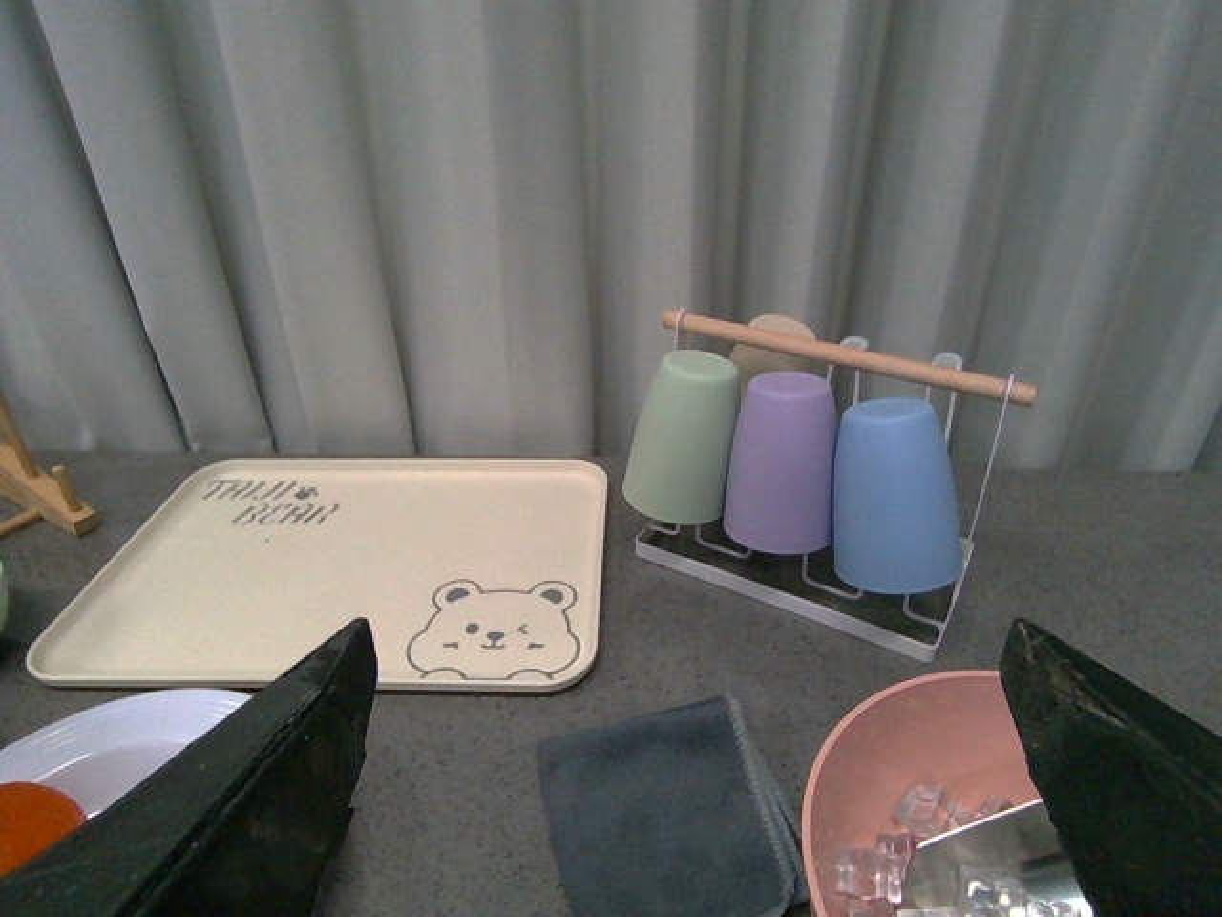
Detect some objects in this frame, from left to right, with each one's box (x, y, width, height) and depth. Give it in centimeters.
1. white plate: [0, 690, 248, 128]; 42.2 cm
2. wooden stand: [0, 397, 101, 140]; 63.5 cm
3. cream bear tray: [27, 458, 580, 234]; 58.0 cm
4. dark gray cloth: [537, 697, 271, 220]; 39.3 cm
5. green cup: [622, 350, 117, 175]; 52.4 cm
6. cup drying rack: [636, 309, 403, 354]; 51.3 cm
7. purple cup: [724, 371, 112, 185]; 48.3 cm
8. blue cup: [832, 397, 132, 197]; 44.8 cm
9. clear ice cube: [836, 848, 52, 52]; 32.5 cm
10. clear ice cube: [894, 785, 53, 54]; 35.5 cm

